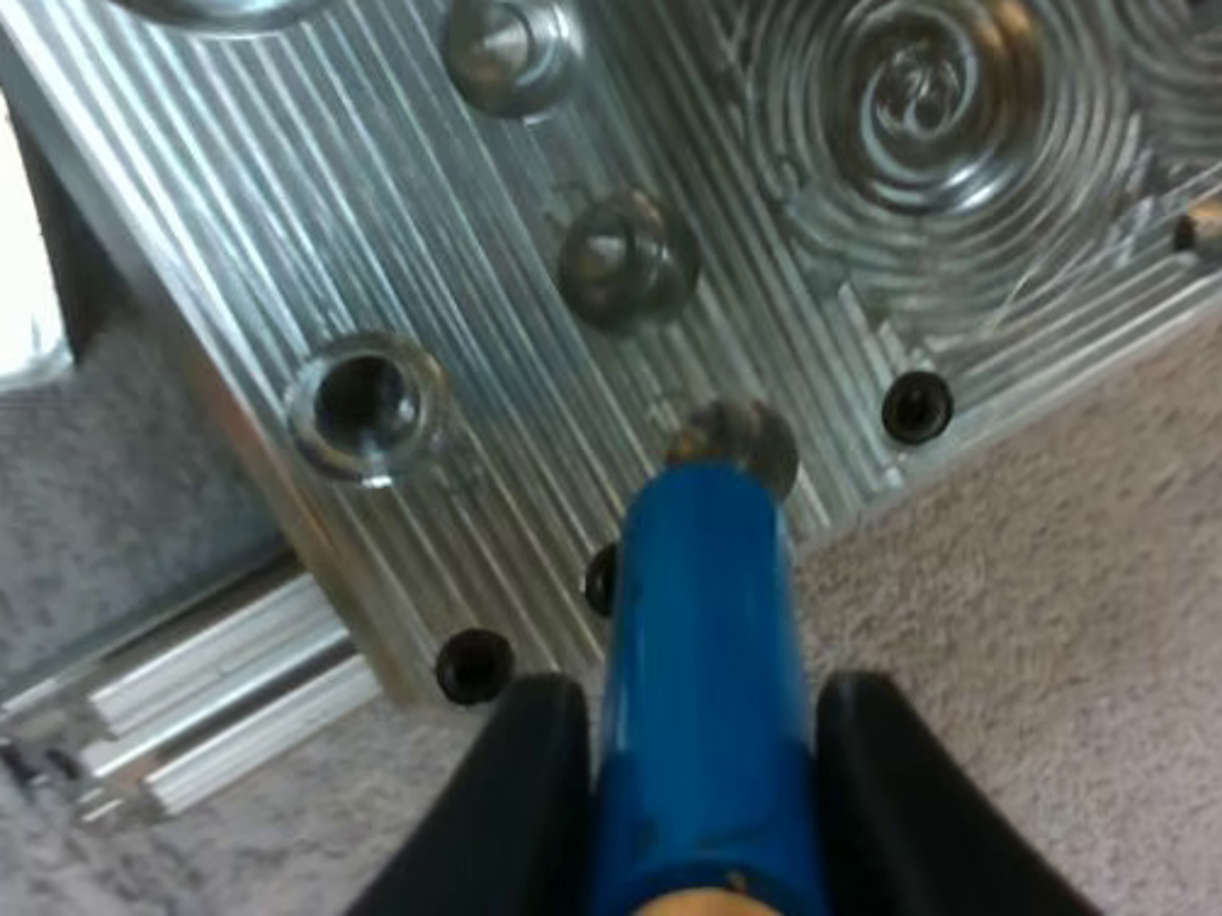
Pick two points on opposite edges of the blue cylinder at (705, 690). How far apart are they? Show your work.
Actual size ≈ 1.5 cm
Endpoints: (608, 690), (805, 690)
Size in pixels = 805 − 608 = 197 px
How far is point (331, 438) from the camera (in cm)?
17.9
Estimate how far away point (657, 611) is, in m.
0.121
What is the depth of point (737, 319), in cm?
18.9
